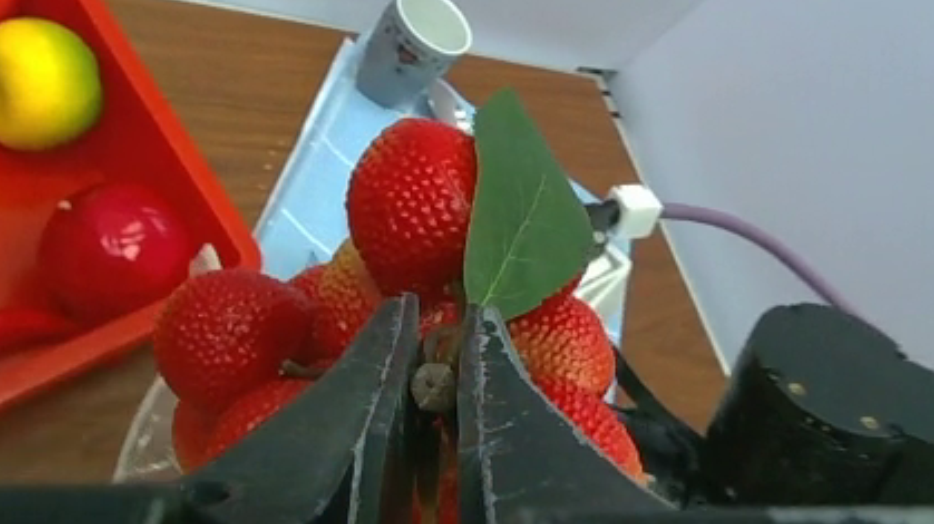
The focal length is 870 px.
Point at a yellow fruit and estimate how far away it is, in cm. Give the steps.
Position in the image: (32, 72)
Edge pixels: (34, 18), (34, 150)
Apparent span = 150 - 18 = 132 px
Physical span ≈ 7.3 cm
Depth = focal length · physical span / apparent span = 870 · 7.3 / 132 = 48.1 cm
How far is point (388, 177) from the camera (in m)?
0.17
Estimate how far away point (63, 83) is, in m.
0.47
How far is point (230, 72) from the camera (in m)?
0.65
